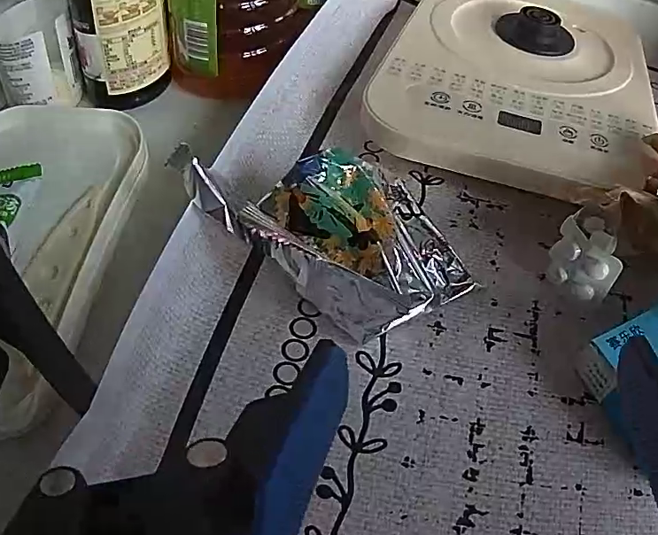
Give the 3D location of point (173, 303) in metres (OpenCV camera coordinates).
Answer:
(-0.063, 0.015, 0.212)

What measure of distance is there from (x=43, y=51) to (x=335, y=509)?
0.279 metres

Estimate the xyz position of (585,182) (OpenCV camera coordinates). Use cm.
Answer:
(12.3, -4.1, 24.0)

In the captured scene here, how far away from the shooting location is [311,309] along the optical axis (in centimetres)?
23.1

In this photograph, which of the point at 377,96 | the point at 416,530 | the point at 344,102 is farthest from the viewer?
the point at 344,102

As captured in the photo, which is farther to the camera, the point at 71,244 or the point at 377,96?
the point at 377,96

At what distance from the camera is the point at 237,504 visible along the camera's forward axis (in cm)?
7.9

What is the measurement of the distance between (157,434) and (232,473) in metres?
0.128

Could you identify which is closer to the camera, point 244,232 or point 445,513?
point 445,513

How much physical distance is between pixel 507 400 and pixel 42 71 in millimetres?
301

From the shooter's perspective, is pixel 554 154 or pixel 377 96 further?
pixel 377 96

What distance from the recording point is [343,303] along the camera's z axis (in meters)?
0.207

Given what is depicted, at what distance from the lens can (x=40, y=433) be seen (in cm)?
18.1

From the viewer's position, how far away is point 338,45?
33.3cm

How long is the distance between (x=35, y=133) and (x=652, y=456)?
12.30 inches

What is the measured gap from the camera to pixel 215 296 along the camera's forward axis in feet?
0.761

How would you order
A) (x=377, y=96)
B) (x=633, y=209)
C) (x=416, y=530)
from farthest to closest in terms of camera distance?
1. (x=377, y=96)
2. (x=633, y=209)
3. (x=416, y=530)

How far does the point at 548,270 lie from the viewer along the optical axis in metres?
0.233

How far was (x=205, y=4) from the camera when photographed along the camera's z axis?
0.270 metres

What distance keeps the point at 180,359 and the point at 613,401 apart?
17.2cm

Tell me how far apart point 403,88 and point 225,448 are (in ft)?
0.783

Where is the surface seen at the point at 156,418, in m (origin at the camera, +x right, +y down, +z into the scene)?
(-0.069, 0.058, 0.198)

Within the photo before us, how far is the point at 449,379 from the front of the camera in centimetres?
21.0
